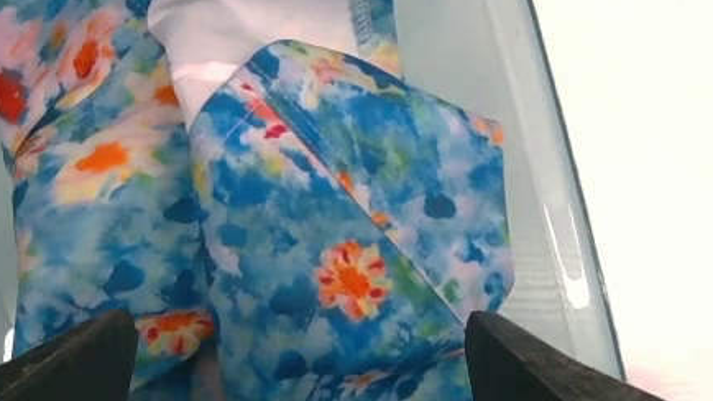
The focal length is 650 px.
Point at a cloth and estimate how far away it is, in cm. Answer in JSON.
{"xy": [237, 176], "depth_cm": 19.6}
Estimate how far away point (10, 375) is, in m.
0.102
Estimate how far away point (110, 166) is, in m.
0.223
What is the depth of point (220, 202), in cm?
19.5
